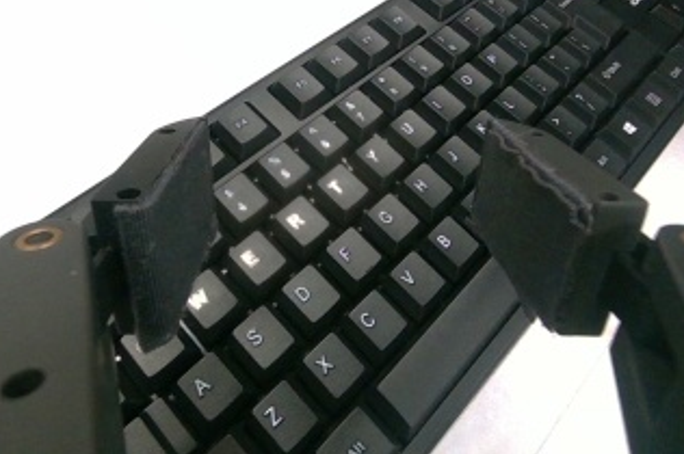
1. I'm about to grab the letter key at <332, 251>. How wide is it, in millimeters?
16 millimeters
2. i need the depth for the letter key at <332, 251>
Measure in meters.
0.147 meters
